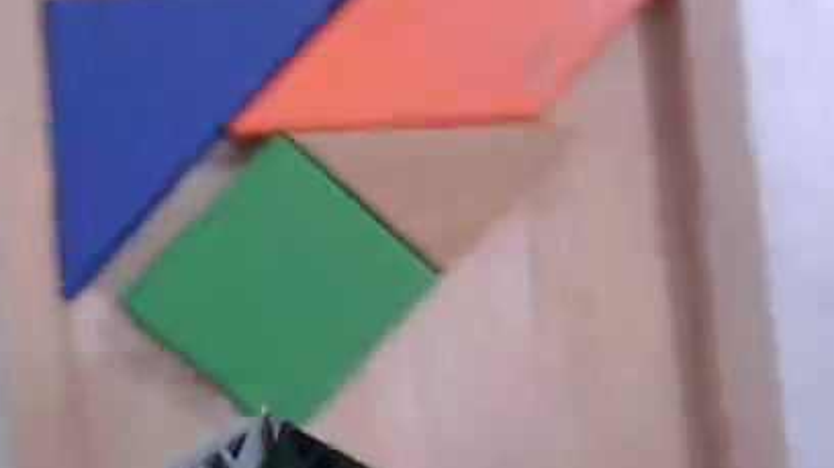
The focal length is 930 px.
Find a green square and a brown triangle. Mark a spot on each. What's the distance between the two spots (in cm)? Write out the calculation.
Green square: at (276, 276), depth ~ 13.8 cm
Brown triangle: at (440, 172), depth ~ 13.9 cm
Difference in the image plane ~ 2.9 cm
Depth difference = 13.9 - 13.8 = 0.1 cm
Straight-line distance = sqrt(difference in the image plane**2 + depth difference**2) = sqrt(2.9**2 + 0.1**2) = 2.9 cm
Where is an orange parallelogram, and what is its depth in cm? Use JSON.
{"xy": [460, 45], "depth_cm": 13.9}
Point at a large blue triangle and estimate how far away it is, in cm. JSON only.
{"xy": [154, 82], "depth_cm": 13.7}
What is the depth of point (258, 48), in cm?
13.7
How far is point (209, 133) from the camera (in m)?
0.137
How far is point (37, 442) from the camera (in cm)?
14.0
